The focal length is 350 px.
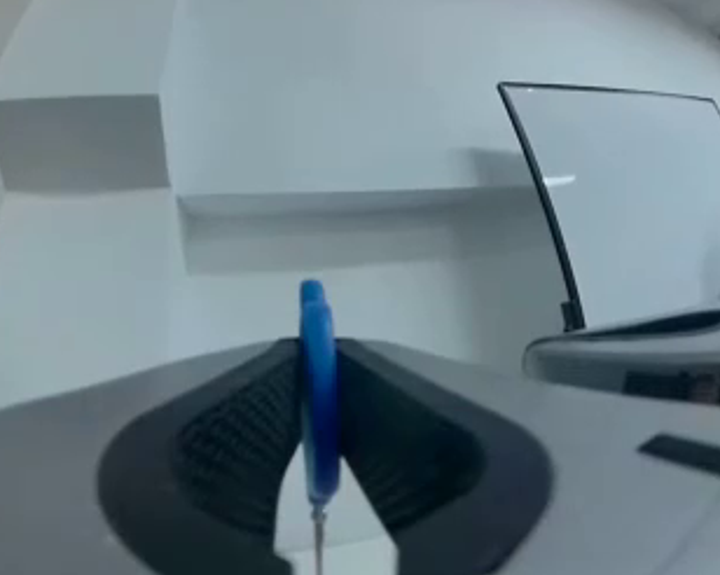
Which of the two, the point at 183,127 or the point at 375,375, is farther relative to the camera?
the point at 183,127

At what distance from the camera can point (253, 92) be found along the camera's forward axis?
0.760 meters

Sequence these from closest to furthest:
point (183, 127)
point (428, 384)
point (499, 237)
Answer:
1. point (428, 384)
2. point (183, 127)
3. point (499, 237)

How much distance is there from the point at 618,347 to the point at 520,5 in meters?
1.754

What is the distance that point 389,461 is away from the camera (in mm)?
99

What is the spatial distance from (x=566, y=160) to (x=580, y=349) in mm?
859

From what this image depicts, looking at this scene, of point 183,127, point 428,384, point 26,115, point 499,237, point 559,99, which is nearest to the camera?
point 428,384

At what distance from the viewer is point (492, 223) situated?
42.33 inches

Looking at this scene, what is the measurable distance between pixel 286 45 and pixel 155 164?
529mm

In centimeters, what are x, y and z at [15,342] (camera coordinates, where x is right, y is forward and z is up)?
(-64.5, 52.6, -16.1)

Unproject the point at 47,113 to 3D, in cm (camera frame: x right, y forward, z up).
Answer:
(-60.9, 47.0, 29.3)

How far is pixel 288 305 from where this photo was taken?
34.42 inches

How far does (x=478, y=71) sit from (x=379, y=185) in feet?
1.996

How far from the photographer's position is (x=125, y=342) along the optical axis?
1.941ft

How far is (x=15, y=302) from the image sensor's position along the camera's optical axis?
1.751ft

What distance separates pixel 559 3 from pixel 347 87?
4.799ft

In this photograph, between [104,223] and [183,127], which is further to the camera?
[183,127]

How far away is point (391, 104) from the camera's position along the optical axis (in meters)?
0.869

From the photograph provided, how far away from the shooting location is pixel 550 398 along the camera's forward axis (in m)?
0.078

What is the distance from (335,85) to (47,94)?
69.7 centimetres

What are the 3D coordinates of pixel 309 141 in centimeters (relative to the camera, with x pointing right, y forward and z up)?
(-11.8, 78.2, 34.4)

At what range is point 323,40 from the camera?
84.9 centimetres

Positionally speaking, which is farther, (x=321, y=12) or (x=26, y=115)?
(x=321, y=12)
